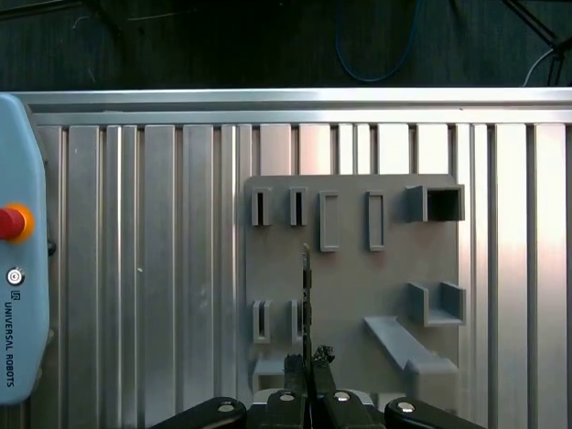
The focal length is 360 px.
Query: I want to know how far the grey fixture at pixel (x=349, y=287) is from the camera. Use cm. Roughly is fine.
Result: 36 cm
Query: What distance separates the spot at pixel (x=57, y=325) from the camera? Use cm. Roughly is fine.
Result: 37 cm
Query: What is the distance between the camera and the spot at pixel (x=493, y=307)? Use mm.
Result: 362 mm
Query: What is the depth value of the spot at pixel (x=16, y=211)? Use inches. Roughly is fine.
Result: 13 in
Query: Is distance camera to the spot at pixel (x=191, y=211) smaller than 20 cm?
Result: no
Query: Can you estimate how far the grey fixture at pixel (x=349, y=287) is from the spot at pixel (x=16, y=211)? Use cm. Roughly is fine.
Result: 32 cm
